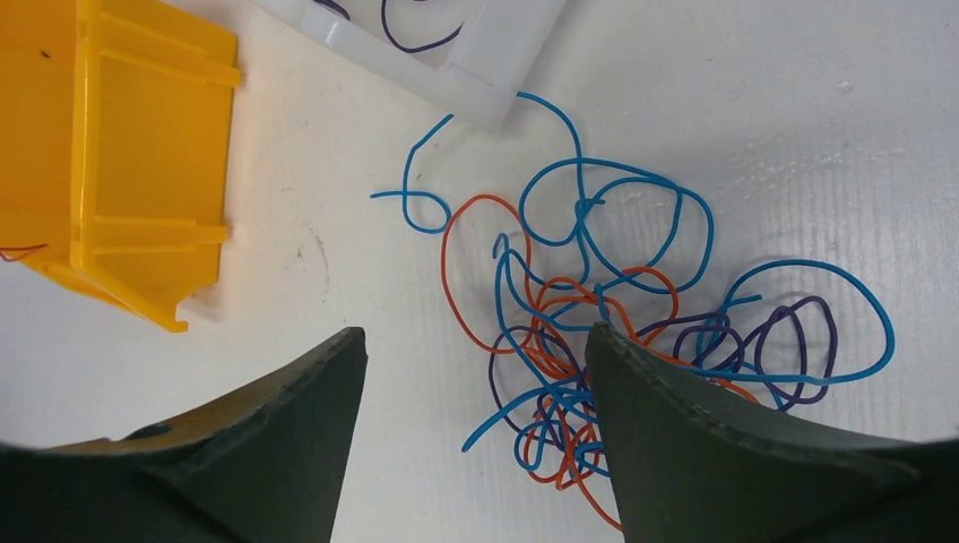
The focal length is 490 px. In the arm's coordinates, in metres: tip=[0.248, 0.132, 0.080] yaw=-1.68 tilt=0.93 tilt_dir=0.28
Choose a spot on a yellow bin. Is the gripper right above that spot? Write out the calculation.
Yellow bin: pixel (118, 68)
Where the gripper would land: (544, 312)
Offset right in the image ≈ -0.181 m
Offset up in the image ≈ 0.109 m
Image right, in the arm's axes = (cos(yaw), sin(yaw)) = (cos(-1.68), sin(-1.68)) = (-0.109, -0.994)
Image up, in the arm's axes = (-sin(yaw), cos(yaw)) = (0.994, -0.109)
Move = offset right × image right + offset up × image up = -0.181 × (-0.109, -0.994) + 0.109 × (0.994, -0.109) = (0.128, 0.168) m
Goal = tip + move = (0.248, 0.132) + (0.128, 0.168) = (0.376, 0.300) m
Distance to move = √(0.128² + 0.168²) = 0.211 m
Lined up (within 0.02 m)? 0.211 ≥ 0.02, so no
